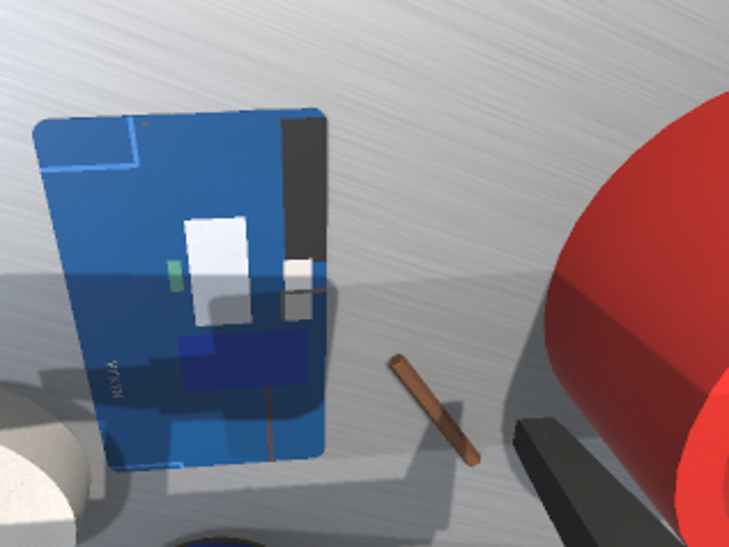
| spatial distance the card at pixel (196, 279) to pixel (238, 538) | 8 cm. |
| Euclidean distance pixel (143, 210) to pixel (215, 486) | 8 cm. |
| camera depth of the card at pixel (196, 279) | 12 cm. |
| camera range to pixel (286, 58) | 11 cm. |
